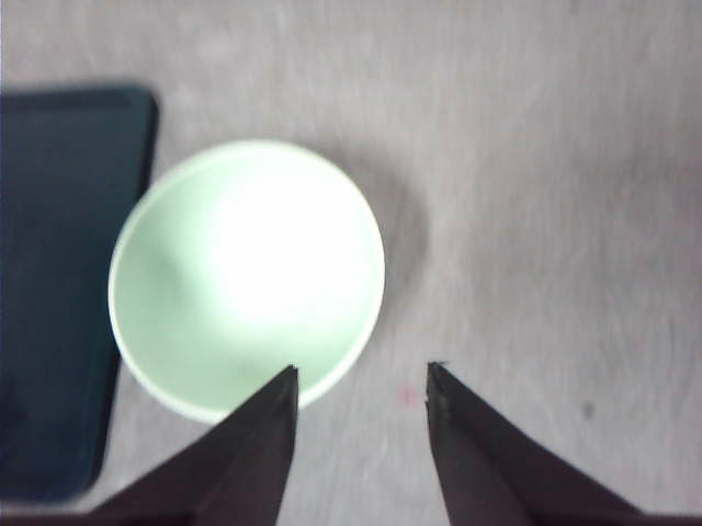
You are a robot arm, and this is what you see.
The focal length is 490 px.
The camera's distance to pixel [568, 431] comes out to 9.8 inches.
The vector from pixel [490, 401] to pixel [299, 308] has a length of 4.5 inches.
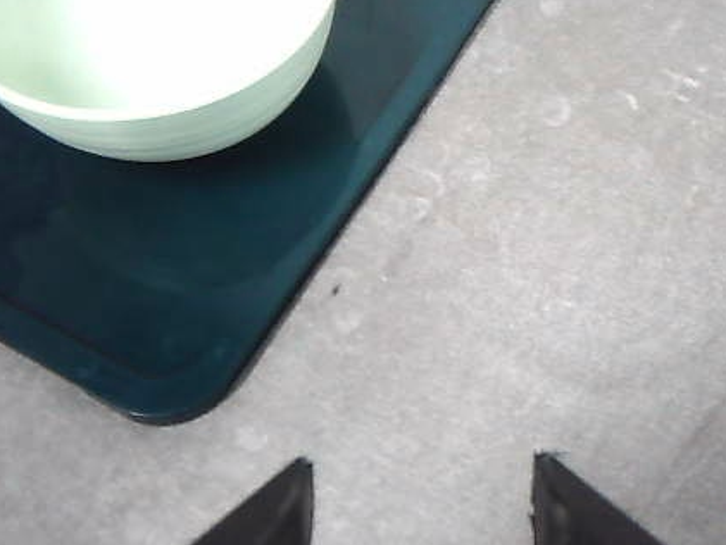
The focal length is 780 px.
The camera's distance to pixel [692, 247] comes out to 11.1 inches.
The vector from pixel [173, 0] to pixel [440, 402] has a length of 7.6 inches.
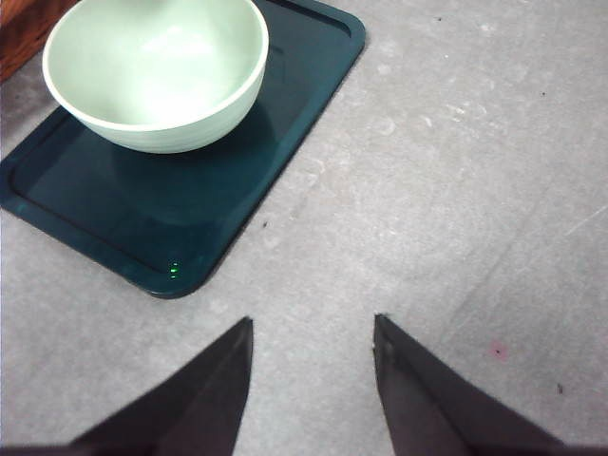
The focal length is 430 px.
The camera's distance to pixel [184, 17] comes out to 11.9 inches.
The vector from pixel [427, 337] to pixel [552, 370] has a length of 2.8 inches.
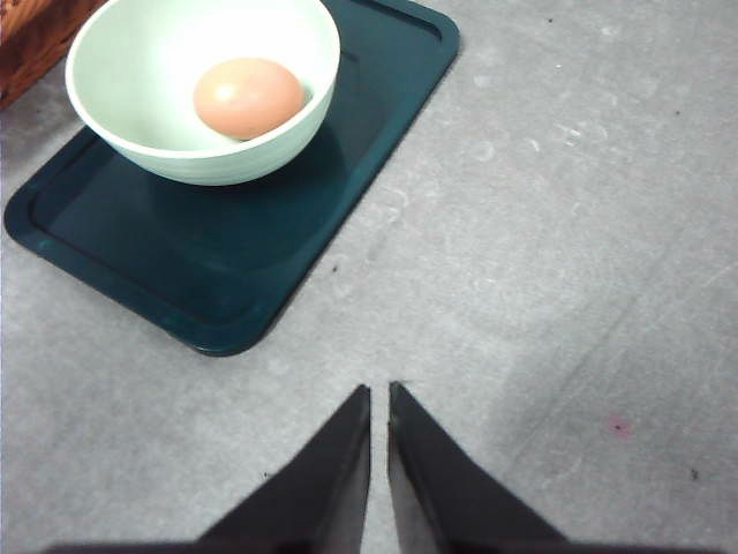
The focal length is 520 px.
The camera's distance to pixel [654, 266] comes out to 11.1 inches.
The vector from pixel [654, 266] to pixel [474, 409] has a length of 5.0 inches.
